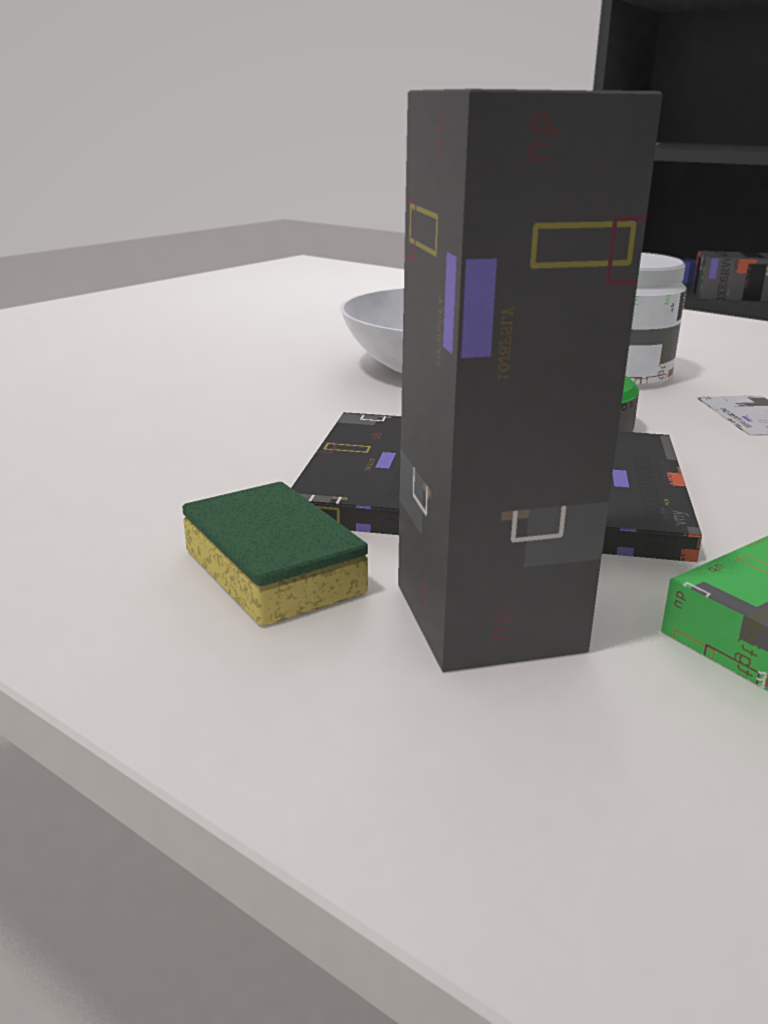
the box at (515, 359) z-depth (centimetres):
30.4
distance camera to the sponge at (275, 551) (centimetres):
39.1
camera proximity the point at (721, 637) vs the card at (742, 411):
point at (721, 637)
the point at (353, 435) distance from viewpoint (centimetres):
55.9
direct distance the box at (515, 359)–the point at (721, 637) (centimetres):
14.9
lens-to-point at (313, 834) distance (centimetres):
27.6
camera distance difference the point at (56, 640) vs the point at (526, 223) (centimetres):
8.8
